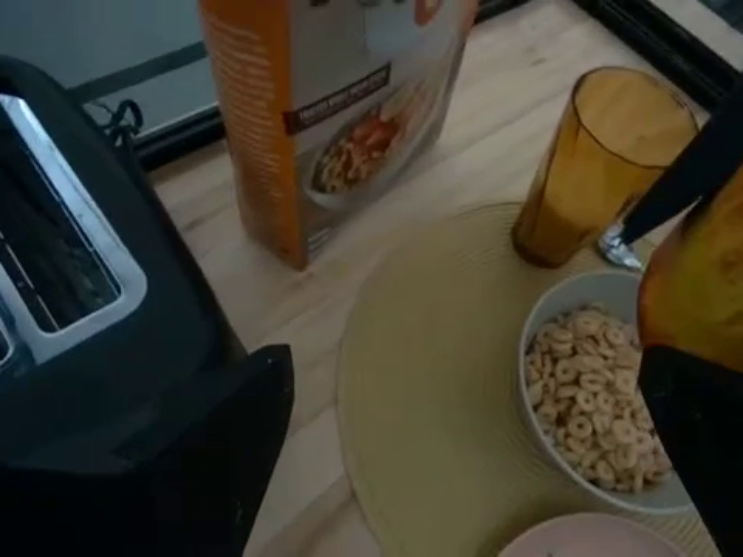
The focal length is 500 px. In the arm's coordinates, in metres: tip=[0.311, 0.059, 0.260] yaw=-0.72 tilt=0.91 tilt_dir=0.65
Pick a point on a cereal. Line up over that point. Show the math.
Cereal: at (585, 353)
Where the gripper would land: (352, 513)
Gap right in the image ≈ 0.156 m
Gap up in the image ≈ 0.104 m
Image right, in the arm's axes = (cos(yaw), sin(yaw)) = (cos(-0.72), sin(-0.72)) = (0.752, -0.659)
Image up, in the arm's axes = (-sin(yaw), cos(yaw)) = (0.659, 0.752)
Move = gap right × image right + gap up × image up = 0.156 × (0.752, -0.659) + 0.104 × (0.659, 0.752) = (0.186, -0.025) m
Target = tip + move = (0.311, 0.059) + (0.186, -0.025) = (0.497, 0.034) m
Distance to move = √(0.186² + (-0.025)²) = 0.188 m
Lined up to begin with (within 0.02 m)? 0.188 ≥ 0.02, so no
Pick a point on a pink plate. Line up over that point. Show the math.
Pink plate: at (588, 534)
Where the gripper would land: (352, 513)
Gap right in the image ≈ 0.161 m
Gap up in the image ≈ -0.013 m
Image right, in the arm's axes = (cos(yaw), sin(yaw)) = (cos(-0.72), sin(-0.72)) = (0.752, -0.659)
Image up, in the arm's axes = (-sin(yaw), cos(yaw)) = (0.659, 0.752)
Move = gap right × image right + gap up × image up = 0.161 × (0.752, -0.659) + (-0.013) × (0.659, 0.752) = (0.113, -0.116) m
Target = tip + move = (0.311, 0.059) + (0.113, -0.116) = (0.424, -0.057) m
Distance to move = √(0.113² + (-0.116)²) = 0.162 m
Lined up to begin with (within 0.02 m)? 0.162 ≥ 0.02, so no
